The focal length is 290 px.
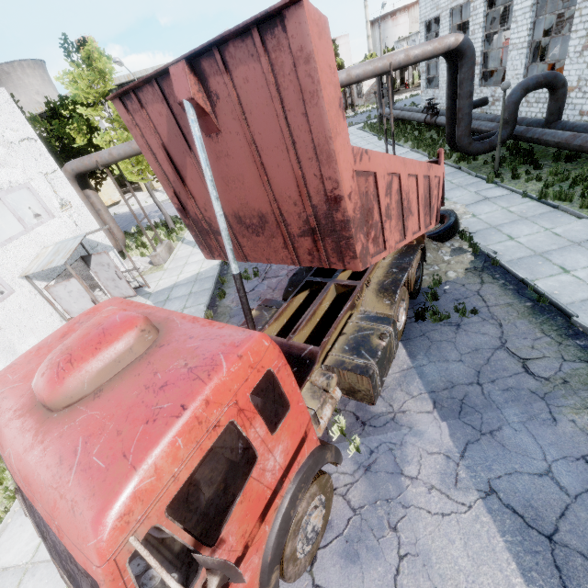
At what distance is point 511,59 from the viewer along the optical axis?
1788cm

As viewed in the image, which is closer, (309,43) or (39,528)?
(309,43)

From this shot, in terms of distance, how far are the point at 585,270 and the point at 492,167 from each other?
837 cm

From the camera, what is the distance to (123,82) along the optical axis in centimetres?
2792

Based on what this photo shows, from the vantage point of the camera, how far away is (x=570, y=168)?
11469 millimetres

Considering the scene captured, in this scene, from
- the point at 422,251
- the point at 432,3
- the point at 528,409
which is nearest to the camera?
the point at 528,409

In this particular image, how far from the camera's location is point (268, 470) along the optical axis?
277cm

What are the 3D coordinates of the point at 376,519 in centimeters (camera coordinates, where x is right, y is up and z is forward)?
(121, -332, 432)

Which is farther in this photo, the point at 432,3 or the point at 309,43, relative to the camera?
the point at 432,3

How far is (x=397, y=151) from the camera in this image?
20.2 m

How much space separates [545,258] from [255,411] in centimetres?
897

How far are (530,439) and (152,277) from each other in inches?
568

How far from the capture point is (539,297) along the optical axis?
661 cm

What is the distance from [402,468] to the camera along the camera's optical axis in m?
4.77

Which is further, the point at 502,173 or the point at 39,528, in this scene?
the point at 502,173

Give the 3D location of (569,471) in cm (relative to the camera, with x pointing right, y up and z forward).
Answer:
(390, -252, 417)

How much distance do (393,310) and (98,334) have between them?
4.98 m

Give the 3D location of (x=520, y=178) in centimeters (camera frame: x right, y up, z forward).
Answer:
(912, 464, 1184)

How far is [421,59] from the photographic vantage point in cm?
1105

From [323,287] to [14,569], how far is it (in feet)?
25.0

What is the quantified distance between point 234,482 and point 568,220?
11381 mm

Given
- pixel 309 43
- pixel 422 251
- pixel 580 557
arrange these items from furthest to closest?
pixel 422 251 > pixel 580 557 > pixel 309 43

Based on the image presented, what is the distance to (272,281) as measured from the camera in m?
10.6
